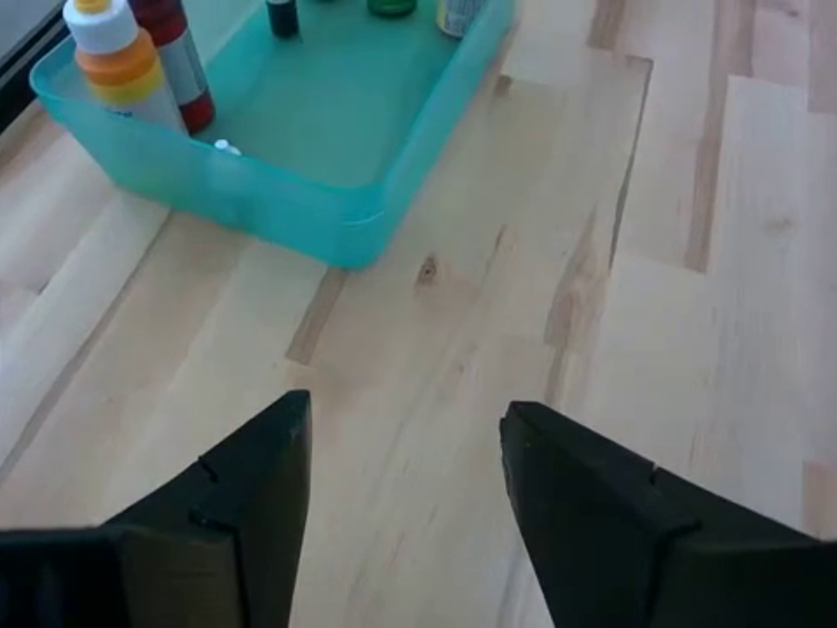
Prompt: How much up or down, in tool terms, separates the jaws' aim from the white round cap seen at (x=105, y=32)? Report lengths in cm. Format: JSON Positive means up.
Response: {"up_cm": 8.9}

Prompt: Tell me if the white round cap seen at (x=105, y=32) is further right than the fingers. Format: JSON
Response: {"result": false}

Prompt: Approach-axis distance from fingertips to the white round cap seen at (x=105, y=32), please. Report lengths in cm. Format: JSON
Response: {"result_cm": 16.6}

